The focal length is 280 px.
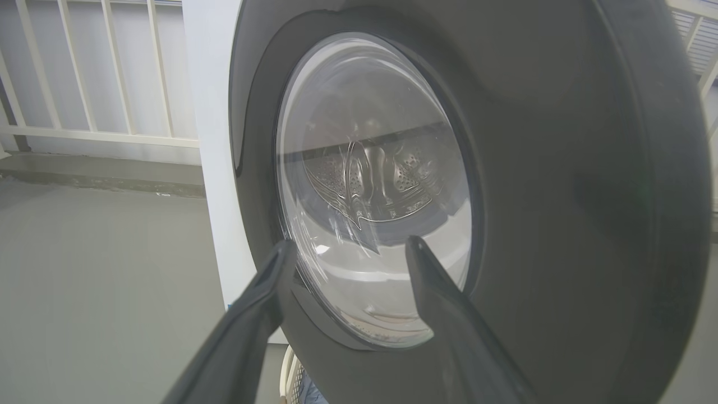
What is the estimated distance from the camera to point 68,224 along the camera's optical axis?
95.2 centimetres

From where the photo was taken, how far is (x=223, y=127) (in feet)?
1.344

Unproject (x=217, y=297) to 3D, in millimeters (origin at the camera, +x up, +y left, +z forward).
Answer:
(-278, 371, 734)

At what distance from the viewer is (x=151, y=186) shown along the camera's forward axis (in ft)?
3.923

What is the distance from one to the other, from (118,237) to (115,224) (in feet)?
0.327

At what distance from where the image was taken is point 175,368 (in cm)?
54.9

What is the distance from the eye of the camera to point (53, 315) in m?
0.624

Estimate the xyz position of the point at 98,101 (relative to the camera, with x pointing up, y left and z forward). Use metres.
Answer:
(0.365, 1.033, 1.072)

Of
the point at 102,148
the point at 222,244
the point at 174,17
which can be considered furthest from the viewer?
the point at 102,148

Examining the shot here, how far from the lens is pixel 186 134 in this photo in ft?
3.803

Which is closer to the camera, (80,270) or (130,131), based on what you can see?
(80,270)

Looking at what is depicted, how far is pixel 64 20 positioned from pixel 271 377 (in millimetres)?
1385

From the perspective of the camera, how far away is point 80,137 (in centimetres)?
113.0

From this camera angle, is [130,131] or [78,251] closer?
[78,251]

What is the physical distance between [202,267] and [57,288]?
360mm

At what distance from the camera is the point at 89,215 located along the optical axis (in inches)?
40.28

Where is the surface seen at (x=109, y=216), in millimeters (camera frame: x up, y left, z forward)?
(-92, 942, 1032)

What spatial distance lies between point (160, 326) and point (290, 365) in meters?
0.394

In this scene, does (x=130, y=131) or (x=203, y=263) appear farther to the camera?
(x=130, y=131)

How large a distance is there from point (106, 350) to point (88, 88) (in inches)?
40.52

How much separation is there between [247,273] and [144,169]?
1052mm

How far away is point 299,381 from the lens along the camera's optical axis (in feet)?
1.571

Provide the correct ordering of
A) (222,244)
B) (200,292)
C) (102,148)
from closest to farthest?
(222,244) → (200,292) → (102,148)
